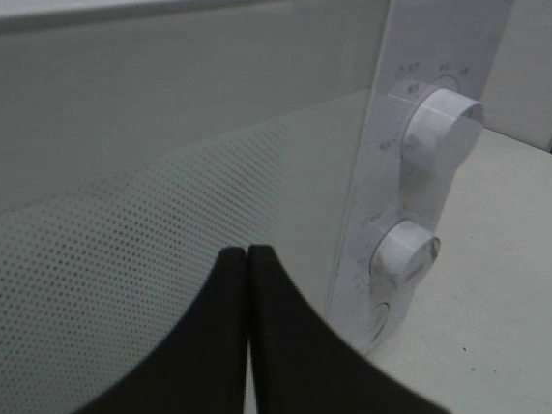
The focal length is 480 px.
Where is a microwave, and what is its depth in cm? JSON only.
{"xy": [292, 108], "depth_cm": 15.4}
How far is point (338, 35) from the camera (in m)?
0.154
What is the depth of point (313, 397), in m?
0.061
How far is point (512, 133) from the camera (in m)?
0.656
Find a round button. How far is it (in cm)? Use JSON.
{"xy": [443, 131], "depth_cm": 20.7}
